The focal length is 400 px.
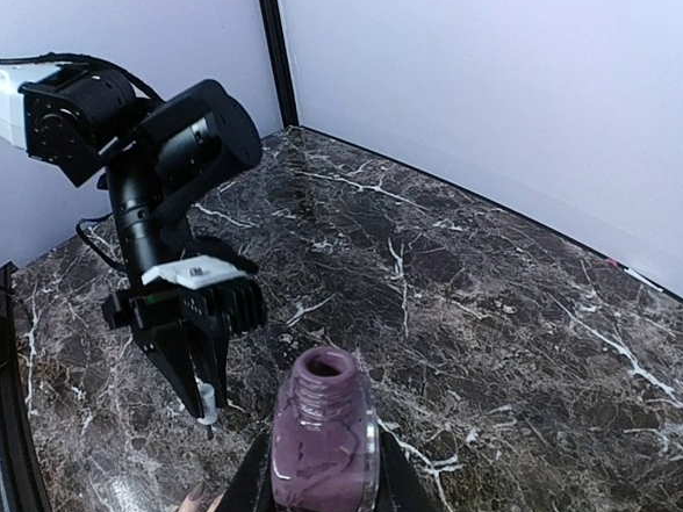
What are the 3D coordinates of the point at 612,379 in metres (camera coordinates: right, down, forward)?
(0.289, 0.131, 0.342)

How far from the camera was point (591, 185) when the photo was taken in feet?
1.546

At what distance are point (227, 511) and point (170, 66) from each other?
83.7 cm

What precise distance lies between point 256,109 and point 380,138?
1.074 feet

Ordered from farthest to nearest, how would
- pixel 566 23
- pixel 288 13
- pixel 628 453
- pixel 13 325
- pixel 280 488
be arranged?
pixel 288 13 > pixel 13 325 > pixel 566 23 > pixel 628 453 > pixel 280 488

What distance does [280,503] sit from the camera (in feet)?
0.214

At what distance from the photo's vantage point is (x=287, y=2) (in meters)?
0.737

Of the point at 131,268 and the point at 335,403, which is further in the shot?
the point at 131,268

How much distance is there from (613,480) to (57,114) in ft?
1.741

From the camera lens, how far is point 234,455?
0.332 m

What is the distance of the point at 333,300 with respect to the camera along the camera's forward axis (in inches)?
18.71

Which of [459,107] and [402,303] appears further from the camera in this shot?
[459,107]

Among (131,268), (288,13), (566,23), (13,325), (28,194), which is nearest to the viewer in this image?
(131,268)

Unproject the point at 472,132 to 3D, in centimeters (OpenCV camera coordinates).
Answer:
(20.9, -19.4, 58.9)

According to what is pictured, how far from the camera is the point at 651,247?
436mm

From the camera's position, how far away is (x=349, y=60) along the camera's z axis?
2.325ft

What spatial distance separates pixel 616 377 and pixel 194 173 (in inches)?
17.35

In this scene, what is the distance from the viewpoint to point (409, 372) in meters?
0.389

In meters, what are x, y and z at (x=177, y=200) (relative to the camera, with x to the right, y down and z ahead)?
(-0.111, -0.038, 0.253)

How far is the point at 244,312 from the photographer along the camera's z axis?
0.645ft

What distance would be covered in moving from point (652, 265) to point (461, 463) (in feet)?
1.292

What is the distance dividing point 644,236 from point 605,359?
0.662 feet

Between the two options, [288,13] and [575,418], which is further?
[288,13]
